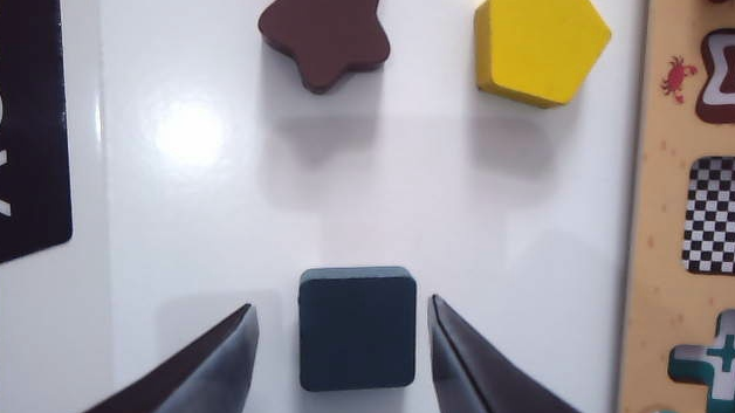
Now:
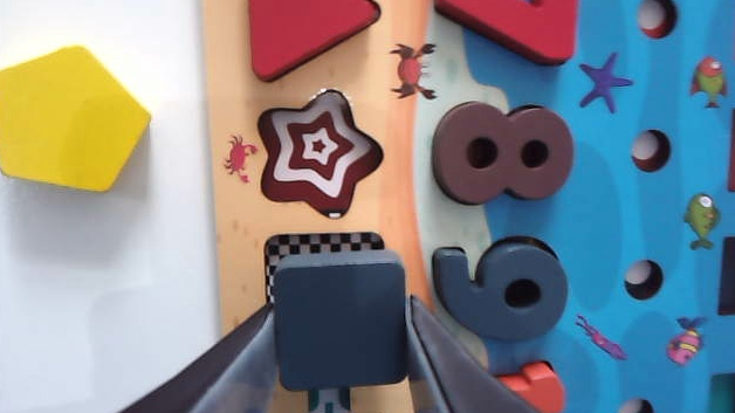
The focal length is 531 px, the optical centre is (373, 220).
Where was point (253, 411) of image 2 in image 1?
on the gripper
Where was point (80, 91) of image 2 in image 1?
[559, 11]
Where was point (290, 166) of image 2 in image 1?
[721, 90]
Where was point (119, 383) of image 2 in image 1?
[536, 285]
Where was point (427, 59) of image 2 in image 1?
out of view
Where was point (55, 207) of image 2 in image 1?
[505, 121]
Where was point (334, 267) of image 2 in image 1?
out of view
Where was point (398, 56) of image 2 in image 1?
out of view
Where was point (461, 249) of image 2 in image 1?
out of view
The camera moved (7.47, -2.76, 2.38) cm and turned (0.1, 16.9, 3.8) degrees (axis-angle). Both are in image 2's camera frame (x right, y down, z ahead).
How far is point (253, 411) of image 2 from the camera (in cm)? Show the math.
Match in image 1: it moves with the camera, so can't triangulate
Depth ≈ 9.8 cm
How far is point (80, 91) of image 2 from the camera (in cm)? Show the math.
Match in image 1: (559, 11)
Lens distortion: small
With the camera's turn undone = (559, 11) rotated by (-0.1, -16.9, -3.8) degrees = (382, 17)
Shift in x = 382 - 80 = 302 px
Pixels from centre = 382 - 373 = 9 px
Depth = (focal length * move right - pixels from centre * move ahead) / shift = (531 * 7.47 - 9 * 2.38) / 302 = (3966.57 - 21.42) / 302 = 3945.15 / 302 = 13.1 cm
